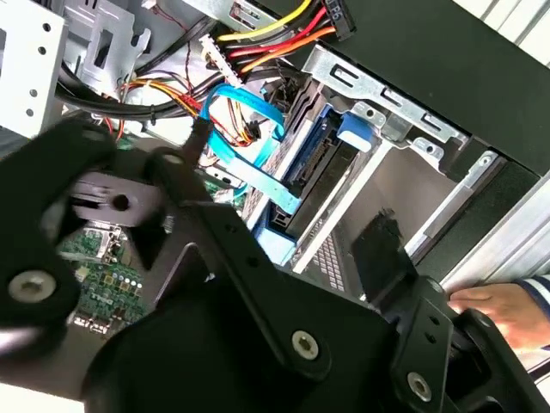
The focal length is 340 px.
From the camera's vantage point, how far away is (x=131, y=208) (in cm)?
9.1

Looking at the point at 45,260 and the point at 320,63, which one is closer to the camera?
the point at 45,260

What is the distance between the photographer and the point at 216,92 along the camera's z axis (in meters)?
0.191

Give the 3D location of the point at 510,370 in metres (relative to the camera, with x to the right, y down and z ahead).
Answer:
(0.063, 0.044, 0.089)

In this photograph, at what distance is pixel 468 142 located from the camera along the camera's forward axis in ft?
0.515

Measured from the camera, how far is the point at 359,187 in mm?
183

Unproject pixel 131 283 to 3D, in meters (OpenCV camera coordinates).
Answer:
(-0.164, 0.091, 0.391)

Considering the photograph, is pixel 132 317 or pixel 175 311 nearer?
pixel 175 311

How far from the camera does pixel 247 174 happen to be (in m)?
0.151

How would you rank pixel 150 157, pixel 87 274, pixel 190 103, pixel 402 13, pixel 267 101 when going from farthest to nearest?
pixel 87 274, pixel 267 101, pixel 190 103, pixel 402 13, pixel 150 157

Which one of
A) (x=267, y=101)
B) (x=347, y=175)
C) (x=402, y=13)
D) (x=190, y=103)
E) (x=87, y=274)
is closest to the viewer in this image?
(x=402, y=13)

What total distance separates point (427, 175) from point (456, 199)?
0.164 feet

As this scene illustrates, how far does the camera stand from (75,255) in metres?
0.366

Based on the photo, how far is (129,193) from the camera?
0.293 feet

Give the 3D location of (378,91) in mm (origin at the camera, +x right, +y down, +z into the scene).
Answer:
(46, -49, 147)

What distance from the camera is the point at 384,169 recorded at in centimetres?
30.3

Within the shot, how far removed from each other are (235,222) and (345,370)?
0.042 m

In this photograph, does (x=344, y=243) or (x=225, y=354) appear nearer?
(x=225, y=354)

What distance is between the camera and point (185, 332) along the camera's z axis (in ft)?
0.208

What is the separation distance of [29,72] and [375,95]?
0.155 m

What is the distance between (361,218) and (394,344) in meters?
0.229

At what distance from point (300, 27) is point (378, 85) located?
0.140ft
